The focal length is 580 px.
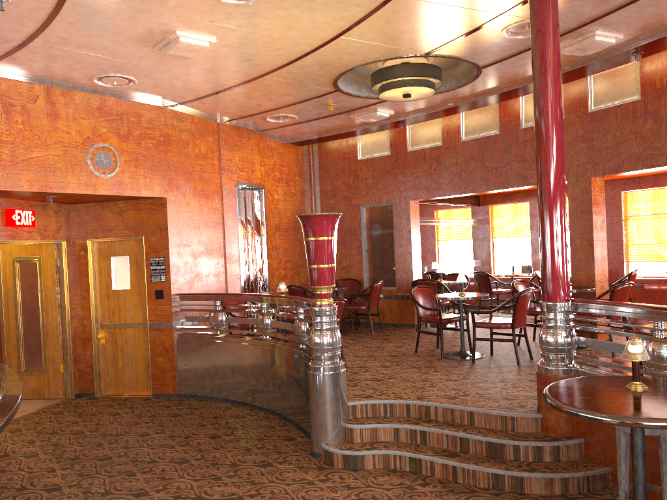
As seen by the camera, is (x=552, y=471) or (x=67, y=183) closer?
(x=552, y=471)

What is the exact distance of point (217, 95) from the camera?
6814 mm

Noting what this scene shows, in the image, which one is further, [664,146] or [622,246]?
[622,246]

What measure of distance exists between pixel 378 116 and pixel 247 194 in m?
2.28

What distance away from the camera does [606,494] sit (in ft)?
12.7

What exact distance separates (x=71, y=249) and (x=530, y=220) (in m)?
7.81

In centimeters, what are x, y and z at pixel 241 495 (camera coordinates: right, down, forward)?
(-66, 170, 413)

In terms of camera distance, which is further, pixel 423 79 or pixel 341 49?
pixel 423 79

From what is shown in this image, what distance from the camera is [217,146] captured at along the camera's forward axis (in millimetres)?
7985

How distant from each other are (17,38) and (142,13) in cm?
123

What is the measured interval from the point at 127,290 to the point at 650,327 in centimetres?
584

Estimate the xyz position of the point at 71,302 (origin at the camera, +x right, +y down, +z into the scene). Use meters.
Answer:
(-3.31, 0.56, 7.30)

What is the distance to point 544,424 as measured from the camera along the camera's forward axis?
435cm

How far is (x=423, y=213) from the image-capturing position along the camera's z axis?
988cm

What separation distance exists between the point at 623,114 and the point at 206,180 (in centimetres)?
519

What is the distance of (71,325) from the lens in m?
7.27

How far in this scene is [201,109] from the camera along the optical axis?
24.4 feet

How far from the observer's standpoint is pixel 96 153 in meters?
6.36

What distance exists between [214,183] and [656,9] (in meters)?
5.40

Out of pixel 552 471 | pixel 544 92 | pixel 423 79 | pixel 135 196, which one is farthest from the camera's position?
pixel 135 196

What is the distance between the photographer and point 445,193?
884 cm

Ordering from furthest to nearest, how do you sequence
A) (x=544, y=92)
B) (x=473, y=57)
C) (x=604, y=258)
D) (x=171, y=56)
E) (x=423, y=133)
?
(x=423, y=133) → (x=604, y=258) → (x=473, y=57) → (x=171, y=56) → (x=544, y=92)

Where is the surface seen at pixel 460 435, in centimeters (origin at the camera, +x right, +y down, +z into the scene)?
(97, 135, 441)
